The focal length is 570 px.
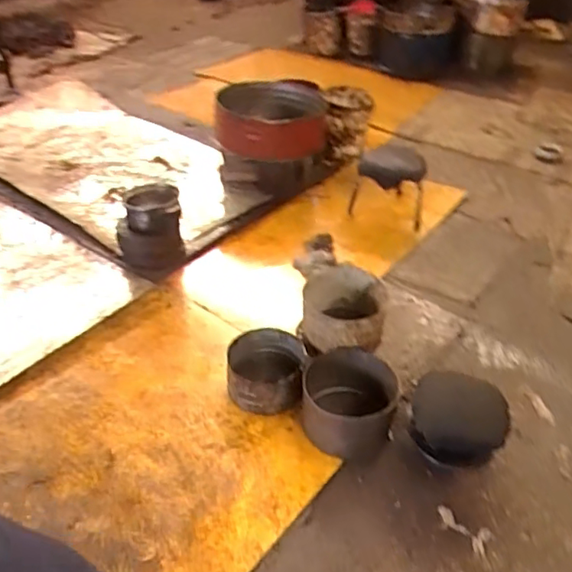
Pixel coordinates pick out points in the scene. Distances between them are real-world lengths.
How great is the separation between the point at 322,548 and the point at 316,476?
20.0 cm

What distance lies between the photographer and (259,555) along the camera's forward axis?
4.642 feet

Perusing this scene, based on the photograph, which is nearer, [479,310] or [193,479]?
[193,479]

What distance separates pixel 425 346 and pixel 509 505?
579 millimetres

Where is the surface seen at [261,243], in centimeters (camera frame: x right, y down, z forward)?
(-10.6, -18.7, 252.2)

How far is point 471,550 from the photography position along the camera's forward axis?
1.42 metres

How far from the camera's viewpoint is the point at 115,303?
227.0cm

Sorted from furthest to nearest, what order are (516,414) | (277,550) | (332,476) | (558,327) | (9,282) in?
(9,282) → (558,327) → (516,414) → (332,476) → (277,550)

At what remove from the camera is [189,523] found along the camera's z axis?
1.49 meters

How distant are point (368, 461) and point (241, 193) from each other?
1678mm

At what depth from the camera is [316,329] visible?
69.17 inches

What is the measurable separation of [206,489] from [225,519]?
0.10m

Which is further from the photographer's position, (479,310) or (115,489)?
(479,310)

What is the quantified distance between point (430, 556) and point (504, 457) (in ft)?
1.31

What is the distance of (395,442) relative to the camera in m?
1.65

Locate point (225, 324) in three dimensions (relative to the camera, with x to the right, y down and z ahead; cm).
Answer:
(-22.8, 14.5, 214.3)

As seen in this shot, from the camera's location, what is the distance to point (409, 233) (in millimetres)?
2491

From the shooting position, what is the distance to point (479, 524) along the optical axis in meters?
1.47

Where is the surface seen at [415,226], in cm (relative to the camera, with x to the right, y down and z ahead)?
(56.2, -25.7, 247.5)

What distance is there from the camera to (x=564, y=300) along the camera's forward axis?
2.11 m

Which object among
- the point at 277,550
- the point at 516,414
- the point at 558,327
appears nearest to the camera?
the point at 277,550

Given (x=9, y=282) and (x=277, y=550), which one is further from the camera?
(x=9, y=282)

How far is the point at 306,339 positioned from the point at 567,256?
120.2cm
